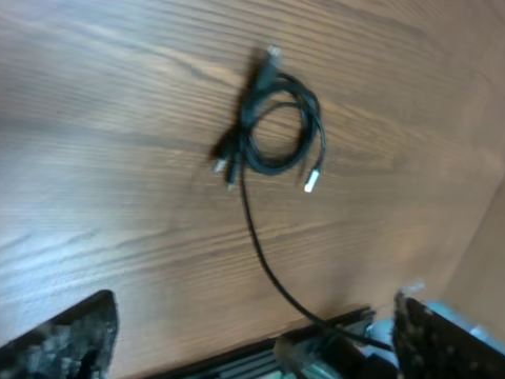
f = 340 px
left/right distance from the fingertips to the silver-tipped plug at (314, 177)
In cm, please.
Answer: Right: 6.9 cm.
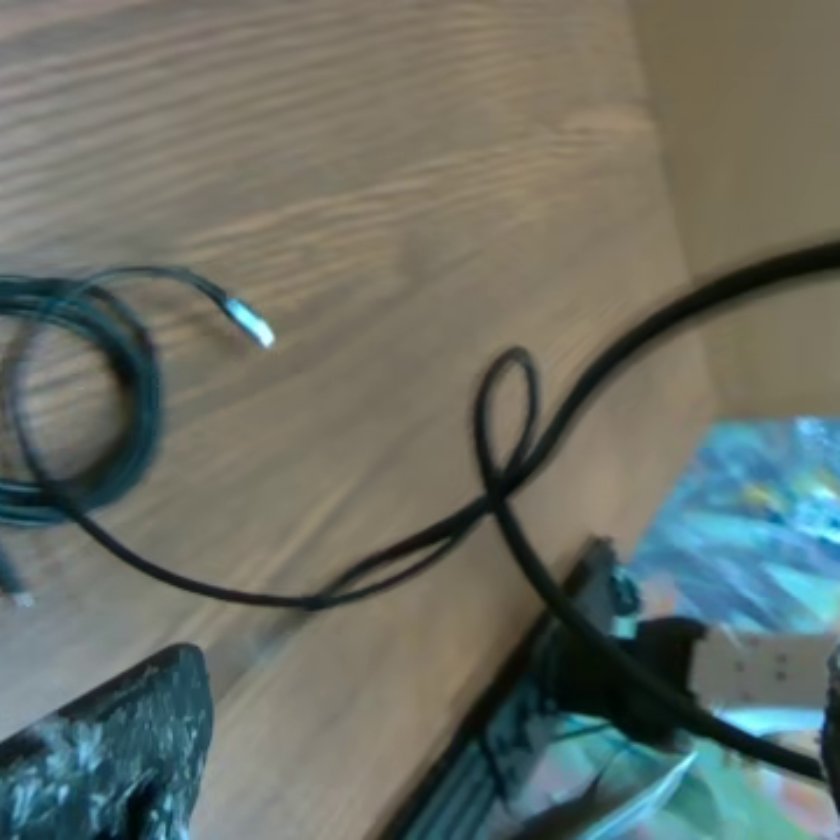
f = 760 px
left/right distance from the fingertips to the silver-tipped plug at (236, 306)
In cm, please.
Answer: Left: 15.4 cm.
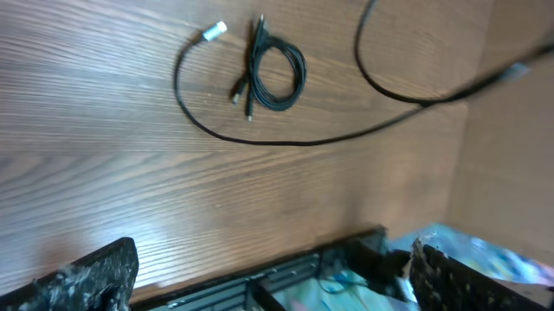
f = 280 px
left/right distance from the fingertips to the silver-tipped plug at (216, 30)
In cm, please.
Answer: Left: 7.9 cm.
